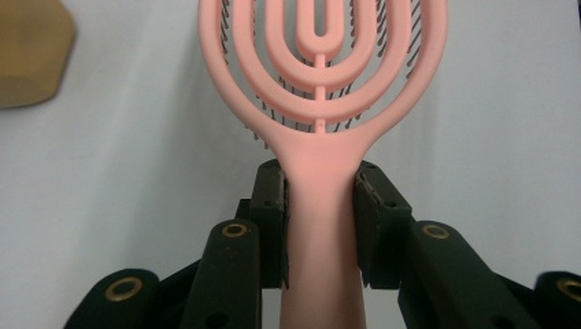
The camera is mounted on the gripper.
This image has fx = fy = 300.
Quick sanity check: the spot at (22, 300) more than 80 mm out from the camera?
yes
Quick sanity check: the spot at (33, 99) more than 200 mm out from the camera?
no
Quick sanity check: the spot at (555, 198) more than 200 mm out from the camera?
no
